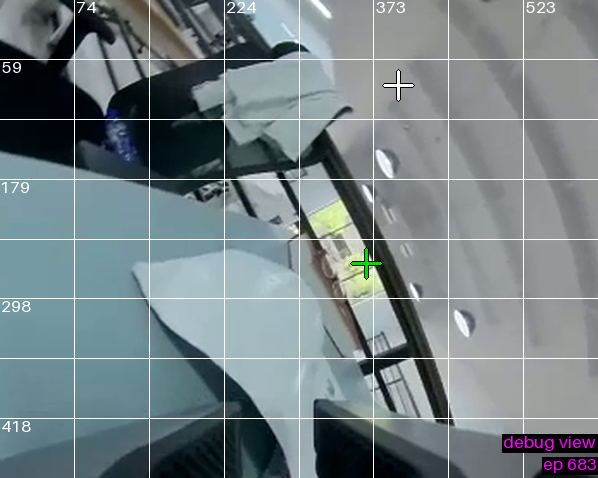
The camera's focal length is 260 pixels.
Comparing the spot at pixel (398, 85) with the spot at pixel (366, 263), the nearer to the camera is the spot at pixel (398, 85).
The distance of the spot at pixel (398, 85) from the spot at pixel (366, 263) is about 4.33 m.
